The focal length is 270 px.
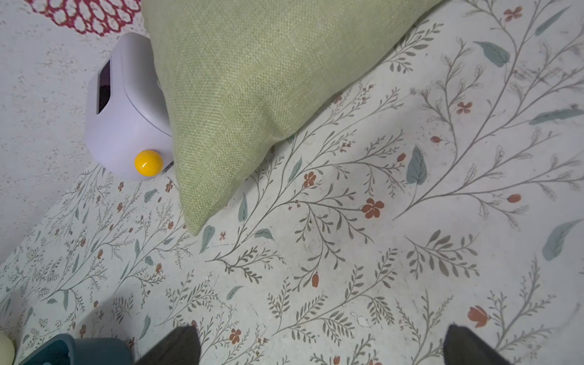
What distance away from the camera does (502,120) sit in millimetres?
193

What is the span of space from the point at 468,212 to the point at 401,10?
152 mm

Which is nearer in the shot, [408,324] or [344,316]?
[408,324]

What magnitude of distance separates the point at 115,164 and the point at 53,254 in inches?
14.06

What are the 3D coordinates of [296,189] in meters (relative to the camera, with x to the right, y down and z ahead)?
(0.006, 0.007, 0.285)

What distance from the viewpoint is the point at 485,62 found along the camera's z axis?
0.214m

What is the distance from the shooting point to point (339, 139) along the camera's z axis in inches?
10.79

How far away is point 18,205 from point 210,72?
27.87 inches

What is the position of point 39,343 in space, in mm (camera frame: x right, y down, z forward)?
(-419, 253, 488)

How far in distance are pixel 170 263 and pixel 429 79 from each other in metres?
0.363

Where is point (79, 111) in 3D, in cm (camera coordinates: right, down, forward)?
(-41.4, -12.9, 57.9)

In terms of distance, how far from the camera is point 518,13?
0.211 m

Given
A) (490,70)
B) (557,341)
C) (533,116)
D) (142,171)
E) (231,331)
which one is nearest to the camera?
(557,341)

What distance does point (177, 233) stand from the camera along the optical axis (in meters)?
0.376

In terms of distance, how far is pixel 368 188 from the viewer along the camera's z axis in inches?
9.42

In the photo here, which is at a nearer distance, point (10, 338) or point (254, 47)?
point (254, 47)

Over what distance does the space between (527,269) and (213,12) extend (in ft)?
0.922

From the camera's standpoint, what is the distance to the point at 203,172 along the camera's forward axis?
0.231 m

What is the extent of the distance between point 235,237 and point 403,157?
0.200 metres

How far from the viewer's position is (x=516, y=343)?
5.89 inches

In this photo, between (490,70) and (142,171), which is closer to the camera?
(490,70)

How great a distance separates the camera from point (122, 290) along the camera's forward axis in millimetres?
406

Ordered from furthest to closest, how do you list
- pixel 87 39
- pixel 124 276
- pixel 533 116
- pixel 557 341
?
pixel 87 39 → pixel 124 276 → pixel 533 116 → pixel 557 341
